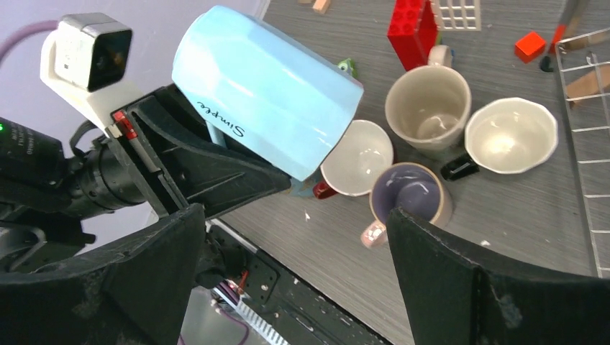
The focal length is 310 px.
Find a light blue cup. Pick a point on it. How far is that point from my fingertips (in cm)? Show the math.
Where the fingertips would meet: pixel (294, 214), depth ≈ 14.9 cm
Light blue cup: pixel (265, 90), depth ≈ 18.3 cm
Ahead = object depth − fingertip depth = 18.3 − 14.9 = 3.4 cm
Right of the fingertips ≈ -1.8 cm
Down from the fingertips ≈ -6.9 cm
Total distance = √(ahead² + right² + down²) = √(3.4² + (-1.8)² + (-6.9)²) = 7.9 cm
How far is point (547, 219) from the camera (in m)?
0.390
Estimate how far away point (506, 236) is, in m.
0.408
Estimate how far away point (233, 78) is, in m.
0.181
